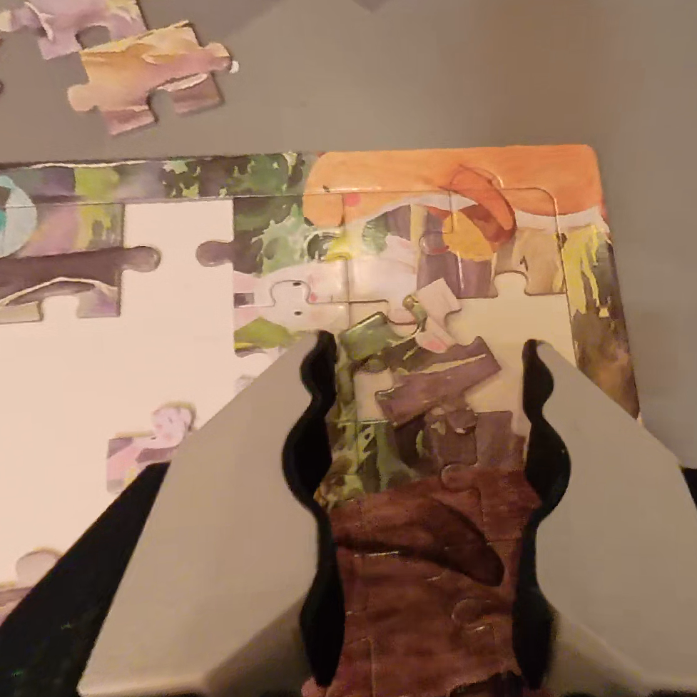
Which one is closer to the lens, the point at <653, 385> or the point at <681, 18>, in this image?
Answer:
The point at <653, 385>.
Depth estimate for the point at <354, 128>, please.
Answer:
About 185 mm.
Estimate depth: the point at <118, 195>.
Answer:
About 183 mm.
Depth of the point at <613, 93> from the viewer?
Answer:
About 182 mm.
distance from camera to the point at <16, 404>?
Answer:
About 165 mm.
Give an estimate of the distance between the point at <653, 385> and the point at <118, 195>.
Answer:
About 163 mm.
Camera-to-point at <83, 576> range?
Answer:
About 79 mm.
